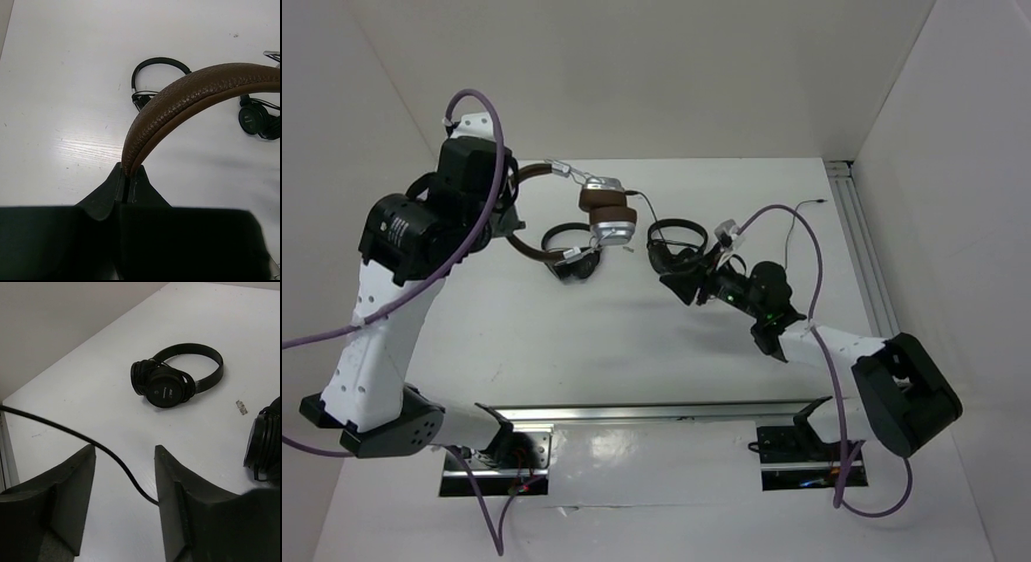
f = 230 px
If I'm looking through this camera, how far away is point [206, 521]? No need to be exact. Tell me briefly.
5 centimetres or so.
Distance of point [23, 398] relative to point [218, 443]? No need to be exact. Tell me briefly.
Estimated: 55 centimetres.
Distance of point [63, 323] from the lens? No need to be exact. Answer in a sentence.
I'd estimate 67 centimetres.
